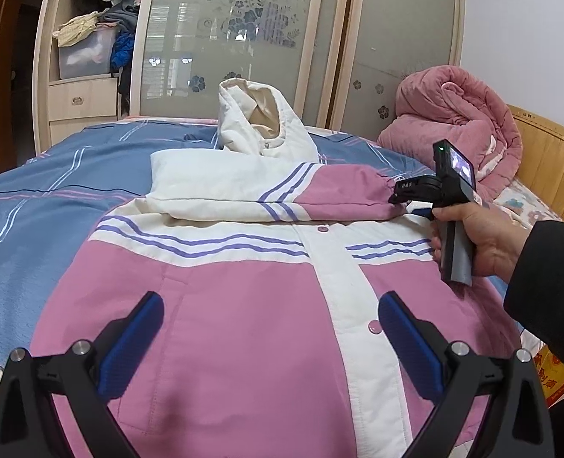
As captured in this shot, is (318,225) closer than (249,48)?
Yes

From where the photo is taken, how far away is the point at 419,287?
0.901 feet

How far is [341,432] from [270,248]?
7.85 inches

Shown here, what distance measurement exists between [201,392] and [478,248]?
0.34m

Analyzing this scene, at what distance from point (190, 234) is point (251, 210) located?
8.5 cm

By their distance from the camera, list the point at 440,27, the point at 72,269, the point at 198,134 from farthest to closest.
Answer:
the point at 440,27 > the point at 198,134 > the point at 72,269

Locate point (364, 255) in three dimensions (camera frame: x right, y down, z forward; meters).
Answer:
(0.104, 0.034, 0.318)

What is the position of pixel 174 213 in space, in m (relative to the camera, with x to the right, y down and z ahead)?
(-0.127, -0.018, 0.293)

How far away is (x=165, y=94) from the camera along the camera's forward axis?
987 mm

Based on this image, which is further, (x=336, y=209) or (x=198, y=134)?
(x=198, y=134)

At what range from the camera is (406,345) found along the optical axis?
0.08 meters

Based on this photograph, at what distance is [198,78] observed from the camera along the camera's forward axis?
0.99 metres

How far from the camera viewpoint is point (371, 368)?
0.20 metres

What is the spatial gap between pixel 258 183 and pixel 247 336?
0.25 metres

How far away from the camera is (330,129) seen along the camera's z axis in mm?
1290

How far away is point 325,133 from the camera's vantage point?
3.613 feet

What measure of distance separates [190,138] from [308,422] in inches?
25.39

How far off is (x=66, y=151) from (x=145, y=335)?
67.4cm

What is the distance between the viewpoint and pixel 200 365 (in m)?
0.16

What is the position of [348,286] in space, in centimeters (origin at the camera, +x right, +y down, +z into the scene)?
(6.9, 5.9, 26.1)

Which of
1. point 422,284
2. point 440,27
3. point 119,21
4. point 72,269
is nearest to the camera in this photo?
point 72,269

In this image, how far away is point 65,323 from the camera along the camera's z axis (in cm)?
13.7

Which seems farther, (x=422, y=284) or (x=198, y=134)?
(x=198, y=134)
